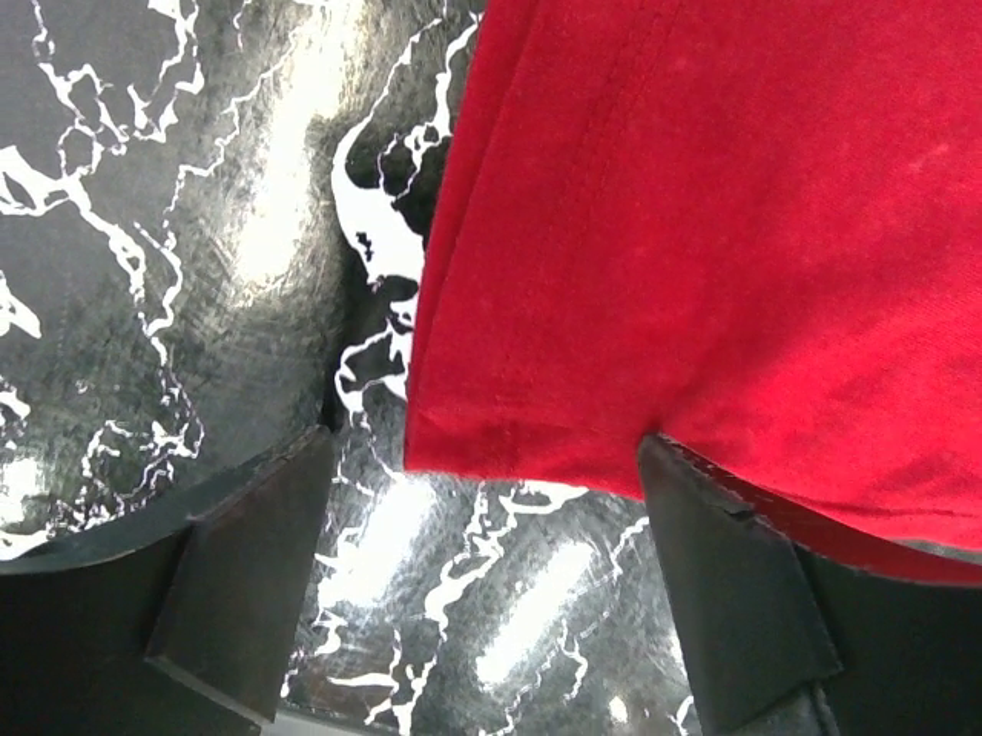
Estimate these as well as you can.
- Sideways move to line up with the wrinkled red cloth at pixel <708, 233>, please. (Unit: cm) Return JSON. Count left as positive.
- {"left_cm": -4.7}
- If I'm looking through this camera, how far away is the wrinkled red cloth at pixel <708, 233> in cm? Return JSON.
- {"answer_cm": 12.5}
